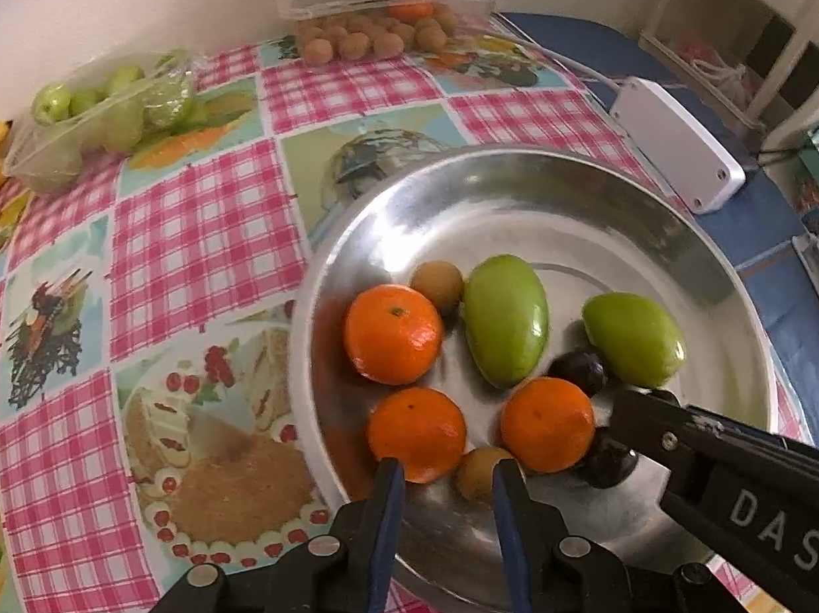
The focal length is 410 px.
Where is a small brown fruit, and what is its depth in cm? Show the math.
Pixel: (481, 473)
Opposite edges: (466, 500), (490, 447)
Size in pixels = √((490 − 466)² + (500 − 447)²) = 58 px
Real size ≈ 2.2 cm
Depth = focal length × real size ÷ size in pixels = 410 × 2.2 ÷ 58 = 15.6 cm
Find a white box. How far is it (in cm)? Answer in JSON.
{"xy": [676, 142], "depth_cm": 22.8}
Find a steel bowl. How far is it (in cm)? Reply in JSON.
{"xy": [504, 162], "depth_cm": 19.5}
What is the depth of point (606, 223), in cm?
21.2
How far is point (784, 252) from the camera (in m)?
0.250
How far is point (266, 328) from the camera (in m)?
0.178
